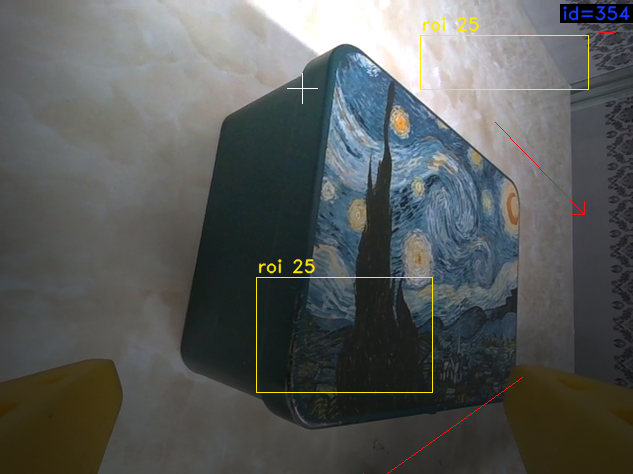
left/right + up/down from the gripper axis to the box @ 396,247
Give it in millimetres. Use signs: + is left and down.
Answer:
[-31, -5]
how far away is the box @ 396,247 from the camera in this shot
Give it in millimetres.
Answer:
148
